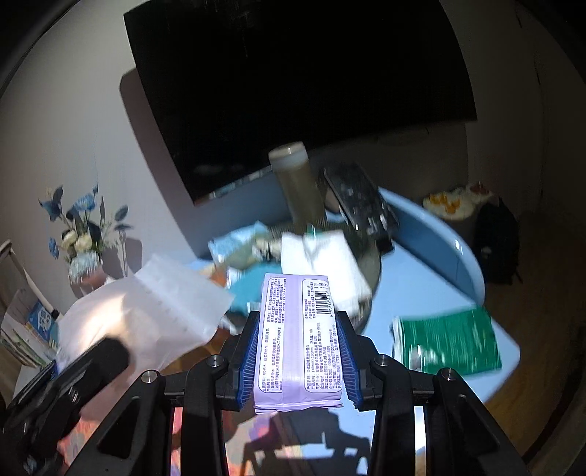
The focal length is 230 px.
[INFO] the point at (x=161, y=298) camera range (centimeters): 10.9
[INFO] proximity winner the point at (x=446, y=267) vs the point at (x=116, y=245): point at (x=446, y=267)
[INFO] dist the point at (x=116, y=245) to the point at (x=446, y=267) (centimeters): 74.4
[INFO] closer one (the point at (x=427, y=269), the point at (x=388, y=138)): point at (x=427, y=269)
